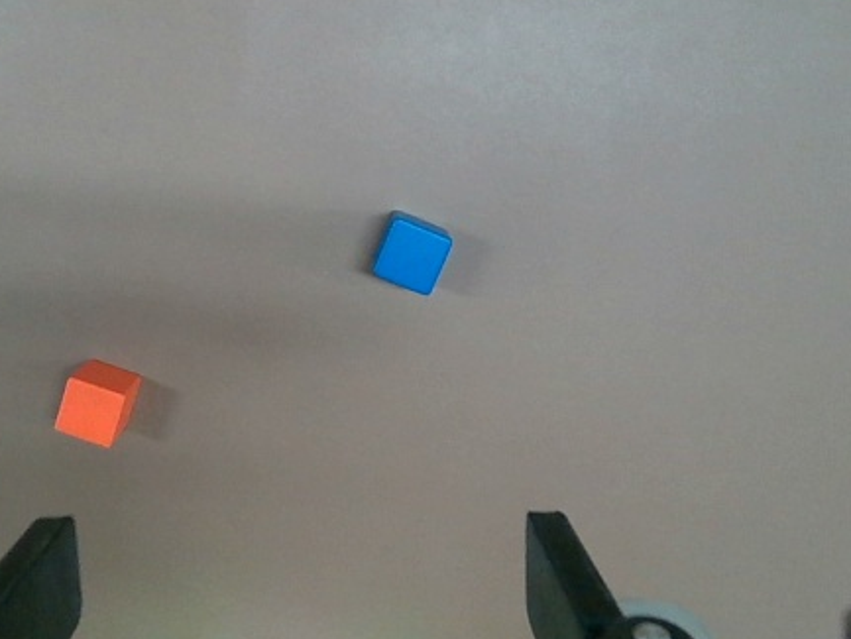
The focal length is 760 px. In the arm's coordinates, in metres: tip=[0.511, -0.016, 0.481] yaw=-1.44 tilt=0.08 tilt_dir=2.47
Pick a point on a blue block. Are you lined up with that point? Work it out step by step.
Blue block: at (415, 246)
Where the gripper would land: (366, 221)
Gap right in the image ≈ 0.040 m
Gap up in the image ≈ -0.014 m
Image right, in the arm's axes = (cos(yaw), sin(yaw)) = (cos(-1.44), sin(-1.44)) = (0.130, -0.991)
Image up, in the arm's axes = (-sin(yaw), cos(yaw)) = (0.991, 0.130)
Move = gap right × image right + gap up × image up = 0.040 × (0.130, -0.991) + (-0.014) × (0.991, 0.130) = (-0.009, -0.041) m
New position = tip + move = (0.511, -0.016) + (-0.009, -0.041) = (0.502, -0.057) m
Distance to move = √((-0.009)² + (-0.041)²) = 0.042 m
Lined up (within 0.02 m)? 0.042 ≥ 0.02, so no
